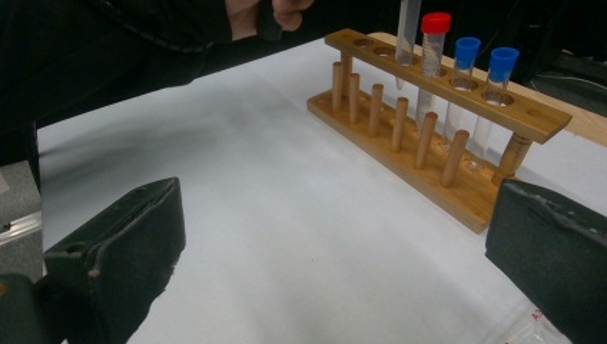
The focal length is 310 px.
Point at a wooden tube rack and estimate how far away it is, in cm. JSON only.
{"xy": [460, 188], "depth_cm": 26.8}
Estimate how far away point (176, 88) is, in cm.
46.2
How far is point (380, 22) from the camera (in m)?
1.461
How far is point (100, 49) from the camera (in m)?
0.246
